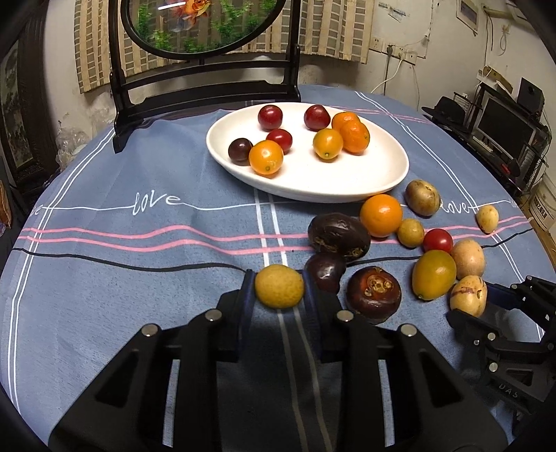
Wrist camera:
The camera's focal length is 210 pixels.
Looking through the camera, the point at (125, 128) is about 303 millimetres away.
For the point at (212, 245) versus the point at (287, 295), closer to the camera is the point at (287, 295).
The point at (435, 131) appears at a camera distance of 369 millimetres.
